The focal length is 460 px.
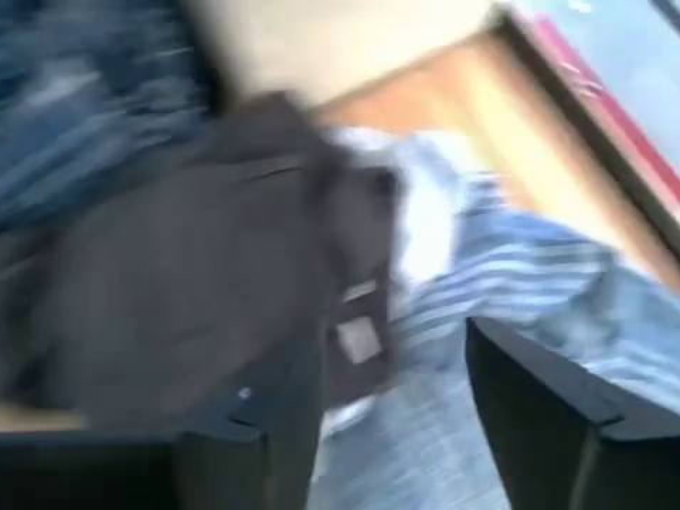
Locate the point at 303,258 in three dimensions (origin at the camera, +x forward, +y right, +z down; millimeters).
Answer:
(351, -27, 3)

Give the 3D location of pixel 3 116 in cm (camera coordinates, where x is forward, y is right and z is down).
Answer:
(32.1, -23.1, -9.5)

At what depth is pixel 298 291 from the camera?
341 mm

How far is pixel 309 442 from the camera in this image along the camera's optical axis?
3.42 inches

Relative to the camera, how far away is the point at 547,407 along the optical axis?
0.068 m

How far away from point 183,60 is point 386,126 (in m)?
0.197

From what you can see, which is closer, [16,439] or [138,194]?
[16,439]

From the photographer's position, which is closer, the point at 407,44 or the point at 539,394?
the point at 539,394

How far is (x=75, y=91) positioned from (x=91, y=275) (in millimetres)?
129

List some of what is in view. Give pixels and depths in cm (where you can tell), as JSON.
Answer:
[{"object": "dark grey garment", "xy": [169, 284], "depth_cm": 32.4}, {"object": "striped shirt", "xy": [539, 284]}]

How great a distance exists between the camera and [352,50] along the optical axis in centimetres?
41.9

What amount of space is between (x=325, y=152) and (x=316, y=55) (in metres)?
0.093

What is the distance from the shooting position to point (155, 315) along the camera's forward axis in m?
0.313

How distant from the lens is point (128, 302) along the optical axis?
1.026 ft

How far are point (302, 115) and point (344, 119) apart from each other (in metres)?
0.083

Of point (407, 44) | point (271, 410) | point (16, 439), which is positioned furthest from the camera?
point (407, 44)

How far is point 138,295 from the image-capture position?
0.316 metres

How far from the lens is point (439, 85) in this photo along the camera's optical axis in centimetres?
47.7
